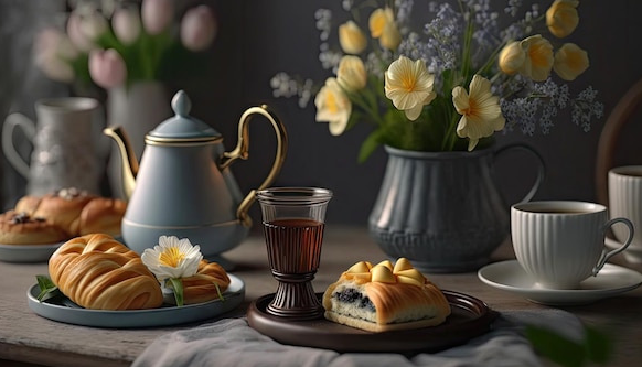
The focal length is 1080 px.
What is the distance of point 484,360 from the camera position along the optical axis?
116cm

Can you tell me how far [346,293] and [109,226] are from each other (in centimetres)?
65

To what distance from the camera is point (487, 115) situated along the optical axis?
1474 millimetres

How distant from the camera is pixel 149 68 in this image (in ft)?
6.89

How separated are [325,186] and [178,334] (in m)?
0.92

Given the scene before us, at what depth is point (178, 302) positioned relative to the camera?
1.36m

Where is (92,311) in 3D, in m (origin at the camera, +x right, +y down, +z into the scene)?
(-0.28, 0.16, 1.33)

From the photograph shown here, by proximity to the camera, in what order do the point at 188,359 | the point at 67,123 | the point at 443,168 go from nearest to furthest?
the point at 188,359 → the point at 443,168 → the point at 67,123

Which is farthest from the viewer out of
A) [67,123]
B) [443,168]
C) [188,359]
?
[67,123]

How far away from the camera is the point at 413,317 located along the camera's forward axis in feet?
4.01

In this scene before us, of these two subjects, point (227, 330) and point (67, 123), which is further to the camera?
point (67, 123)

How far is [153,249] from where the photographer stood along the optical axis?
1442mm

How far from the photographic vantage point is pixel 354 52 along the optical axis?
183cm

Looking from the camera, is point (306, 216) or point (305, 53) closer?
point (306, 216)

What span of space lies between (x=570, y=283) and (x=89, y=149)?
0.96 metres

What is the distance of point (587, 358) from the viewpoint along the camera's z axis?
2.63ft

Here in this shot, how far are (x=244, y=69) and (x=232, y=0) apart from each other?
0.14 meters

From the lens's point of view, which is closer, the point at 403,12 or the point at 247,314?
the point at 247,314

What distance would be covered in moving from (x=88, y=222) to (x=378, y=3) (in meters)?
0.67

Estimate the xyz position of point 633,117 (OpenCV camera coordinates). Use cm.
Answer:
(55, -12, 189)

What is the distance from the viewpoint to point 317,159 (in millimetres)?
2131

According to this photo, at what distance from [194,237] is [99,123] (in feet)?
2.08

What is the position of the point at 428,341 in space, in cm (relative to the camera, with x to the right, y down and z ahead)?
(12, 18, 120)
